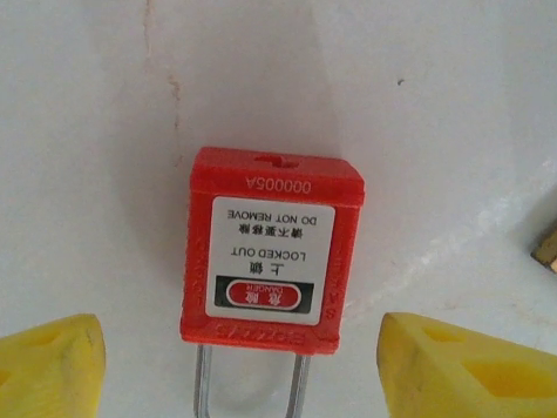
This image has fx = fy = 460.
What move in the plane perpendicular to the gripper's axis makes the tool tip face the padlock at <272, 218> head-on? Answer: right 0.3 in, then up 0.7 in
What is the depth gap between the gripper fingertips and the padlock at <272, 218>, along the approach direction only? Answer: 0.7 in
